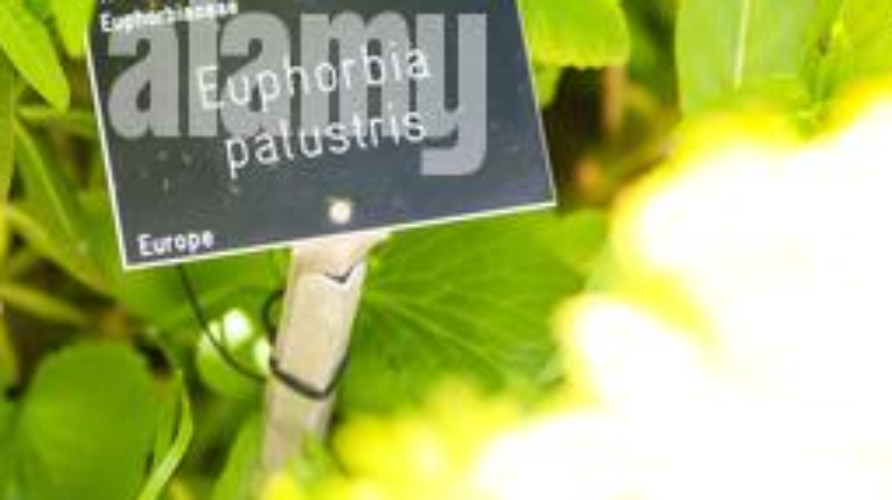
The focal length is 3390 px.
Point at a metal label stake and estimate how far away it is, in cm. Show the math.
Position in the image: (313, 340)
Opposite edges: (274, 473), (344, 236)
Size in the image = √((344 − 274)² + (473 − 236)²) = 247 px
Physical size ≈ 5.8 cm
Depth = focal length × physical size / size in the image = 3390 × 5.8 / 247 = 79.6 cm
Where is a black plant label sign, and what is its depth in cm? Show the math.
Position in the image: (316, 96)
Opposite edges: (103, 127), (529, 64)
Size in the image = √((529 − 103)² + (127 − 64)²) = 431 px
Physical size ≈ 9.6 cm
Depth = focal length × physical size / size in the image = 3390 × 9.6 / 431 = 75.5 cm
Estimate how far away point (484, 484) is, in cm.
65.3
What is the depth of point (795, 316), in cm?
61.7
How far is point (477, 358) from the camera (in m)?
0.836
